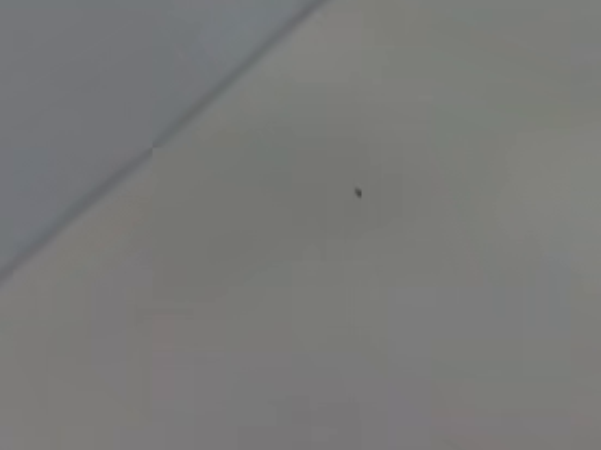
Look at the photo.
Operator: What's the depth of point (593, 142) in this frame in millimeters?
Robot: Around 388 millimeters.
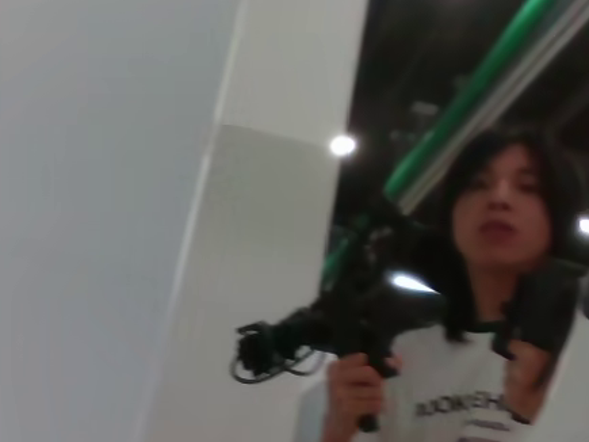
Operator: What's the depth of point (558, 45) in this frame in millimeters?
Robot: Around 3002 millimeters.
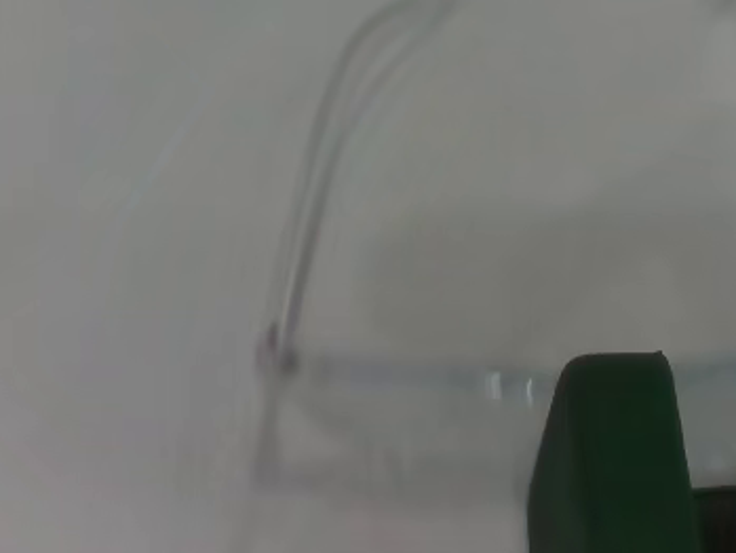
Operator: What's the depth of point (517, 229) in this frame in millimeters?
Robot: Around 322 millimeters.
